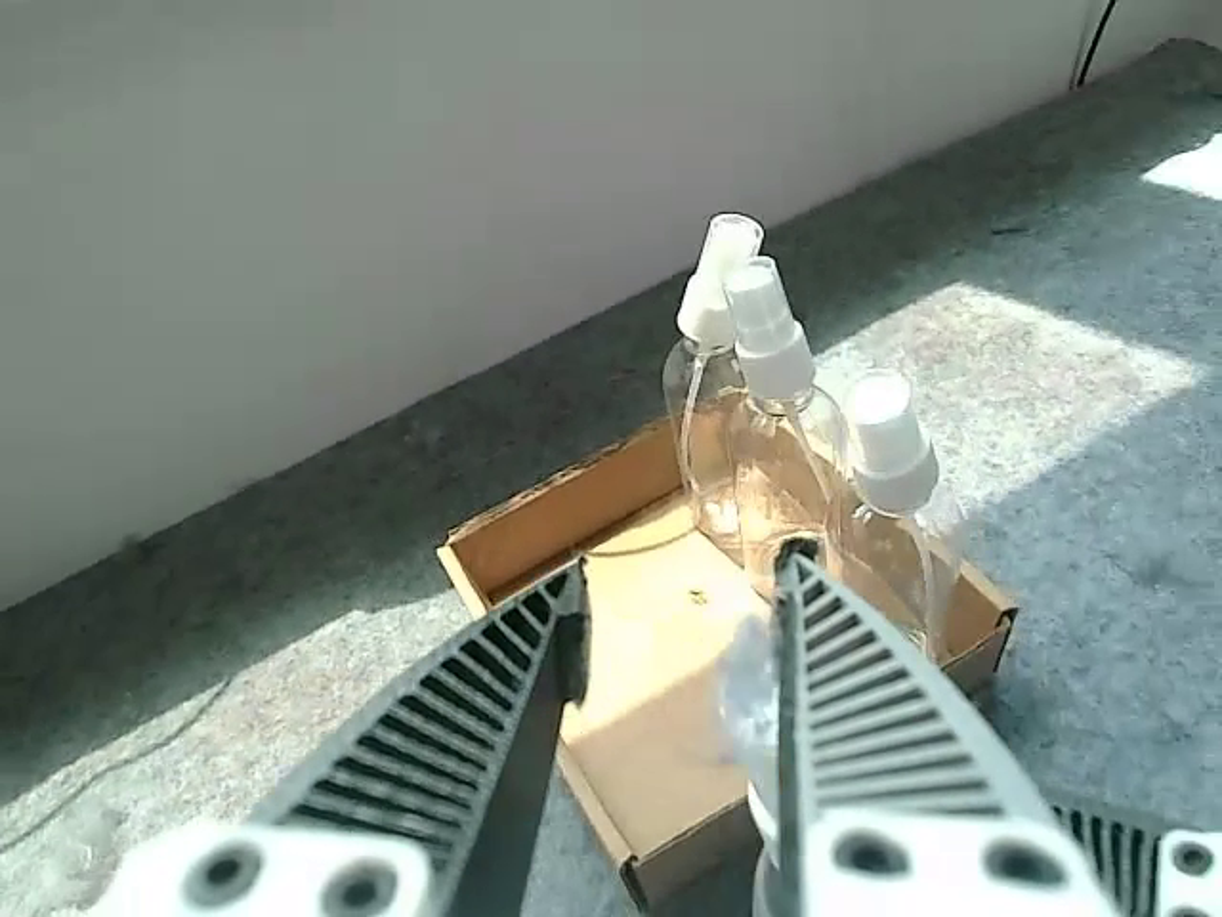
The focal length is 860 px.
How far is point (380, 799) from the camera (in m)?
0.09
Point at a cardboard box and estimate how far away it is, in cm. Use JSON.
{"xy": [655, 782], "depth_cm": 30.2}
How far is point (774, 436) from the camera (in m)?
0.29
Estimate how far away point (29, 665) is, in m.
0.39
